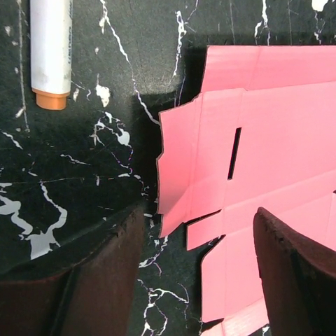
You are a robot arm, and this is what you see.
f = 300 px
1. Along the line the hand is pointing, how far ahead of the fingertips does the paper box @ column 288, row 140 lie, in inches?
The paper box @ column 288, row 140: 2 in.
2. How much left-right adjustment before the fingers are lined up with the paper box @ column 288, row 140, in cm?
About 6 cm to the right, I think.
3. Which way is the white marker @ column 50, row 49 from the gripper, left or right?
The white marker @ column 50, row 49? left.
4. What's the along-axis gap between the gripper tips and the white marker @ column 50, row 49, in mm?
14 mm from the fingertips.
